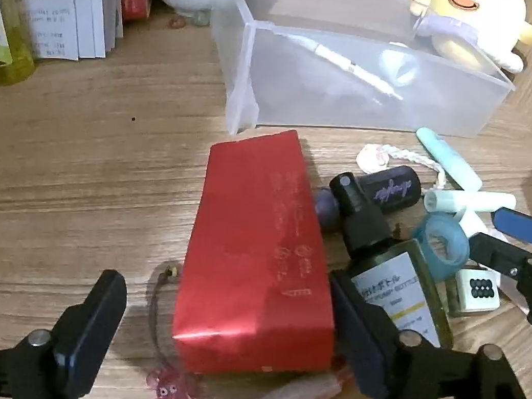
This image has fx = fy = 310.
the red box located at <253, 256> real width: 5.3 cm
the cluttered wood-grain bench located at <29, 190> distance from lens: 16.3 cm
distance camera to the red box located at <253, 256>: 11.5 cm
